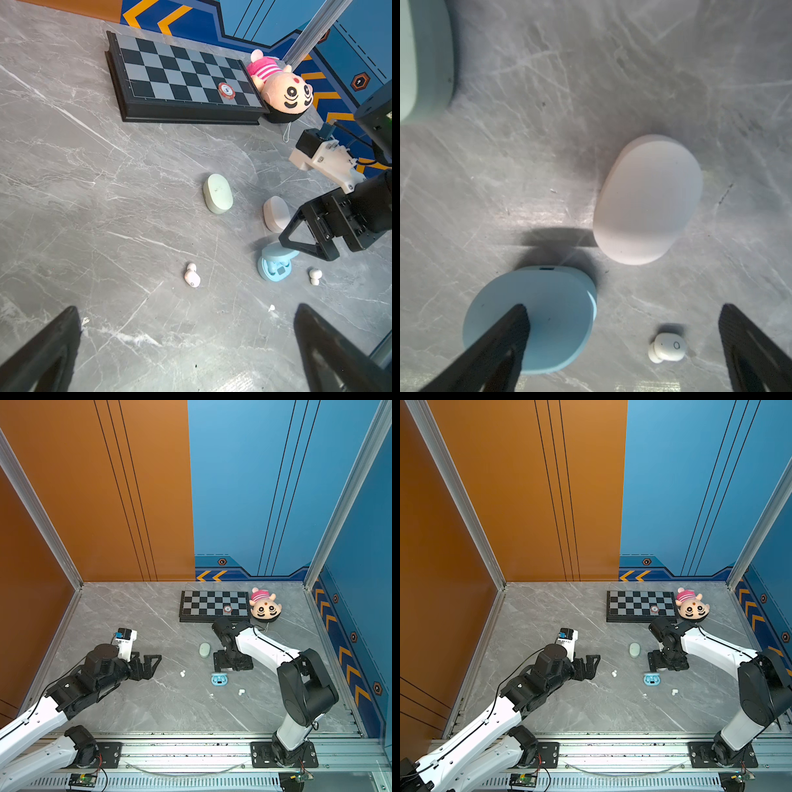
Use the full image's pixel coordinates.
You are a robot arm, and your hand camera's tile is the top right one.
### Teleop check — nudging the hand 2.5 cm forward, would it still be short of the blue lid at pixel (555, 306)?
no

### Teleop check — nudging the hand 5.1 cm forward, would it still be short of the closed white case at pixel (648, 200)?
no

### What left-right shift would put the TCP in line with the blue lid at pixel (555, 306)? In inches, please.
left 1.3

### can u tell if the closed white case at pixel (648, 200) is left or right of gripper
right

